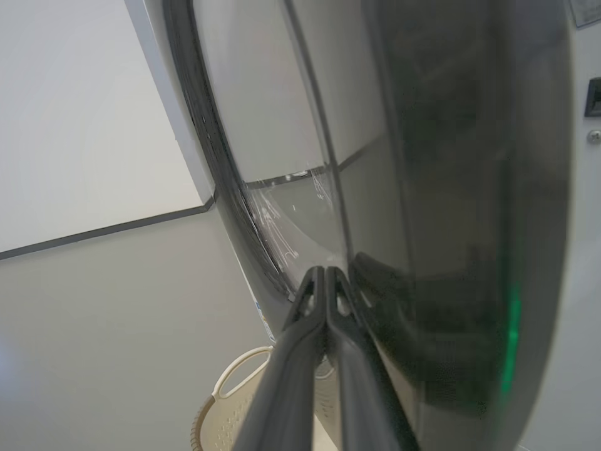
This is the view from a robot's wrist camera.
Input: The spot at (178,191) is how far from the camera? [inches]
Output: about 57.6 inches
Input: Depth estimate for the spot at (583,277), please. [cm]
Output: about 17.3 centimetres
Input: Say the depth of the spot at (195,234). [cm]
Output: about 128.7 centimetres
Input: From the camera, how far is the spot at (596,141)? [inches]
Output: about 5.8 inches
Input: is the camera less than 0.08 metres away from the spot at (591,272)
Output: no
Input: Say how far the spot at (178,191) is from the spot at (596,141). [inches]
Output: about 59.1 inches
